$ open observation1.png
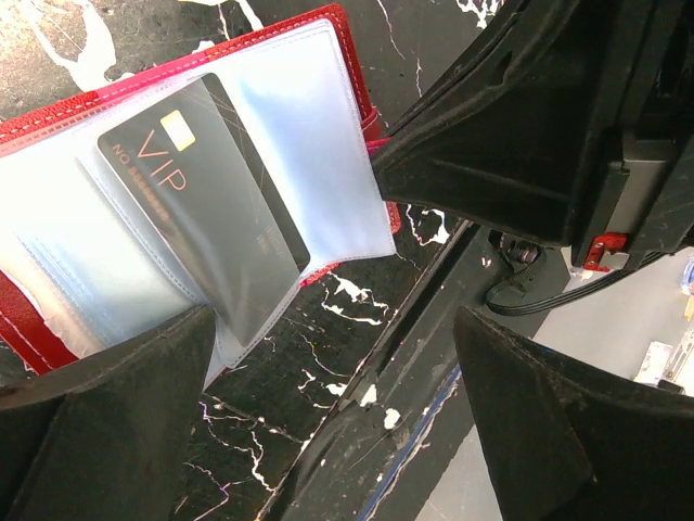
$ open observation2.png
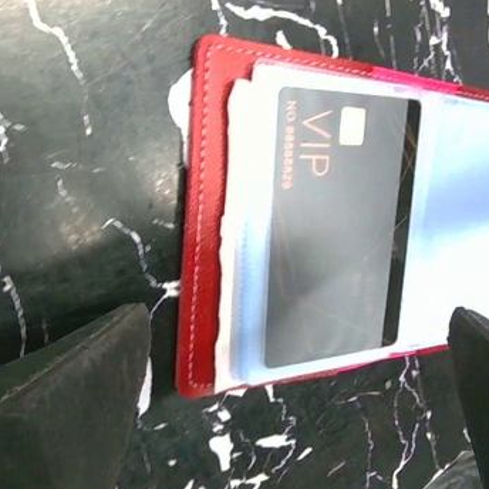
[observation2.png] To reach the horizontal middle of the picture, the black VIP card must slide left.
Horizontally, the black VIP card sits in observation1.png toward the left.
